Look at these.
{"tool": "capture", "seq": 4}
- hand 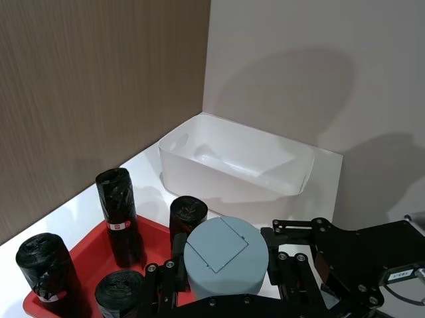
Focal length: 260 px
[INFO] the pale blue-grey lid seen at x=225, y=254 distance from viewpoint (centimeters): 16.5
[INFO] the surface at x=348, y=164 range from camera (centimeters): 74.8
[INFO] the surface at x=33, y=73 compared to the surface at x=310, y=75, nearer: surface at x=33, y=73
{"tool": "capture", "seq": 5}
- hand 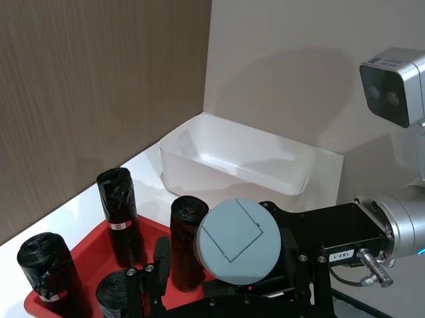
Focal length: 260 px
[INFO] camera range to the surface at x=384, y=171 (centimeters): 70.9
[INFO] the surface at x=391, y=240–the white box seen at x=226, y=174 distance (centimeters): 27.7
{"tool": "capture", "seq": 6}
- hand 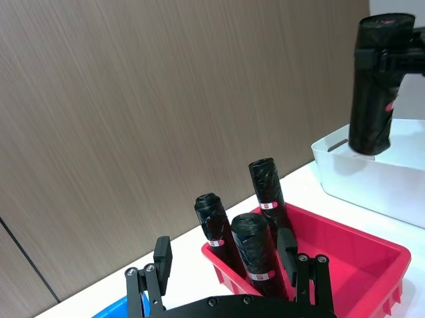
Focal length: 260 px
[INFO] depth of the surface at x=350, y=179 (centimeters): 48.5
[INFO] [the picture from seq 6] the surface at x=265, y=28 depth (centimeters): 59.9
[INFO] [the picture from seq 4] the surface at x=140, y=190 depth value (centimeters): 57.2
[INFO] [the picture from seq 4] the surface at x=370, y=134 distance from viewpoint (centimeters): 68.6
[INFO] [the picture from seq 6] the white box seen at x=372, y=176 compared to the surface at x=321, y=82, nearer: white box seen at x=372, y=176
